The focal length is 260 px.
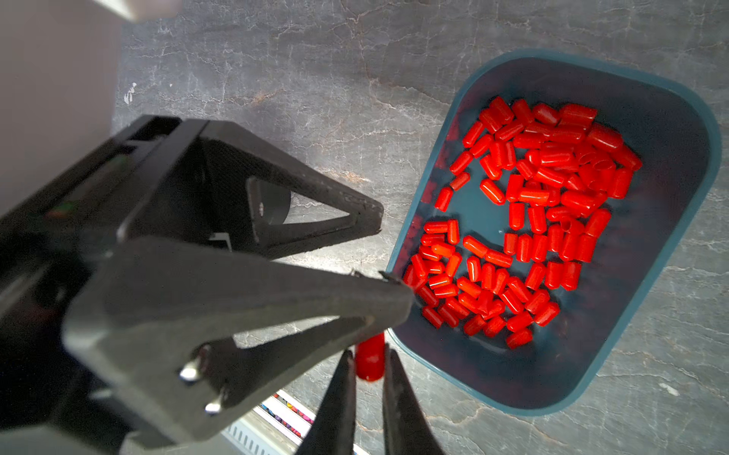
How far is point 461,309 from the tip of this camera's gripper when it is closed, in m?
0.195

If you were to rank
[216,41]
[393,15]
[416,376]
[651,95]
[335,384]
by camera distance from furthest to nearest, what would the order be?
[216,41] → [416,376] → [393,15] → [651,95] → [335,384]

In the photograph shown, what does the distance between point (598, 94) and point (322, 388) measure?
1.316ft

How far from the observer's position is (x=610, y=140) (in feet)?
0.663

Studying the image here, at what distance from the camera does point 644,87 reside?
16.1 centimetres

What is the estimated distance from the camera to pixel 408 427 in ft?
0.207

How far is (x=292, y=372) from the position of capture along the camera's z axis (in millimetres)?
87

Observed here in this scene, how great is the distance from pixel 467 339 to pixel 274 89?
35.5cm

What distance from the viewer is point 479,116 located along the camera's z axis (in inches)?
9.47

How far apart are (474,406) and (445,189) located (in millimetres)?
219

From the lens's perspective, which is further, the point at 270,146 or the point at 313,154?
the point at 313,154

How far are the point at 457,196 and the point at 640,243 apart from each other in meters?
0.135

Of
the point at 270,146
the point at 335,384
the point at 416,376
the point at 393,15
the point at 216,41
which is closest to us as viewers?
the point at 335,384

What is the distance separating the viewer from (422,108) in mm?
268

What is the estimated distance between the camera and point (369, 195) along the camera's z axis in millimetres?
295

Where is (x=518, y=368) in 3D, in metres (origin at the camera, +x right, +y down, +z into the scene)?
(0.144, 0.130, 0.242)

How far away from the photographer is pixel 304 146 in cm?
31.7

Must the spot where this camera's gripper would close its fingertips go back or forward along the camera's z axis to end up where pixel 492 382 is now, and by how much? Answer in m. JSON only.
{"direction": "forward", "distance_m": 0.128}

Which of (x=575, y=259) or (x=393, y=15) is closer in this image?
(x=575, y=259)

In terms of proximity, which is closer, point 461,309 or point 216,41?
point 461,309

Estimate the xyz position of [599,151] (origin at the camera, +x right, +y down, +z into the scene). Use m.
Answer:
(0.191, -0.054, 0.209)

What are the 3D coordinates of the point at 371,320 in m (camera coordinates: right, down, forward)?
(0.002, 0.032, 0.090)

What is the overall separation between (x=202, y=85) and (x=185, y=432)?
0.418 metres

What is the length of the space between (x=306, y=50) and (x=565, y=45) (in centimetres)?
26.4

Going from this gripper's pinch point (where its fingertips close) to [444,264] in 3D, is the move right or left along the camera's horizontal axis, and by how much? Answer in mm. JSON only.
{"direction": "right", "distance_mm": 81}

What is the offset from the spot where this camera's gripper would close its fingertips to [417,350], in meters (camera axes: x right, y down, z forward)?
(0.045, 0.057, 0.132)

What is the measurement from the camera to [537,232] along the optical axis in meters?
0.233
